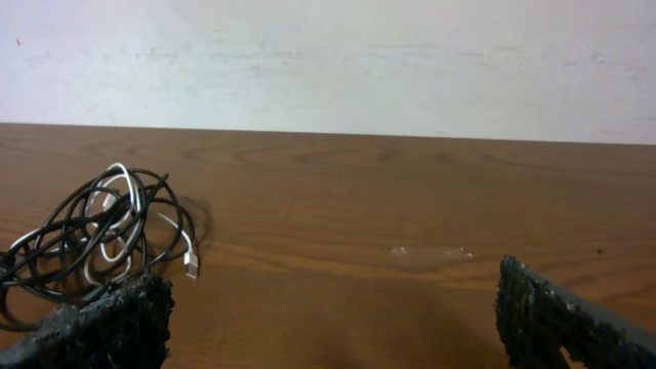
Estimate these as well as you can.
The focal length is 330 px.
Along the camera's viewing axis, the small plug is 33 centimetres out.
The arm's lateral step to align the jaws with the small plug is 14 centimetres to the left.
